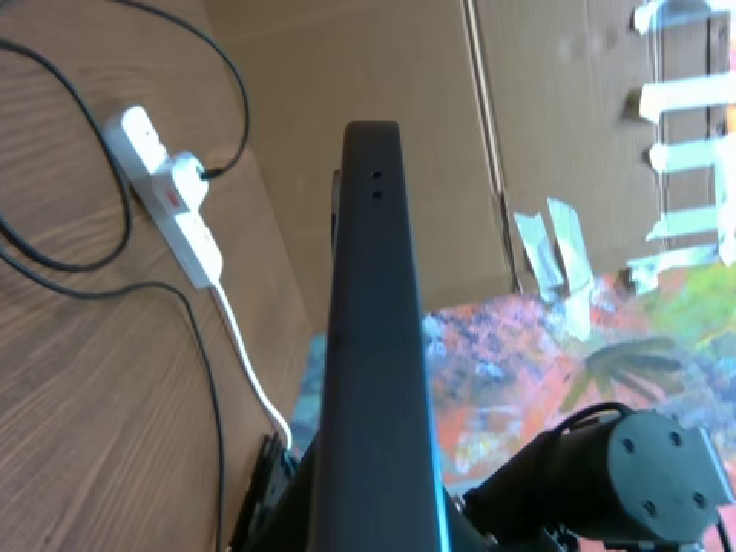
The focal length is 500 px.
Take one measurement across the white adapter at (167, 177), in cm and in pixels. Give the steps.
Real size ~ 19.7 cm
Edge pixels: (127, 111), (221, 264)
Size in the image = sqrt((221 - 127)**2 + (264 - 111)**2) = 180 px
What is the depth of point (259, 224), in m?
0.872
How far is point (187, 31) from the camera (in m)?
0.741
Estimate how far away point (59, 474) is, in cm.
32.9
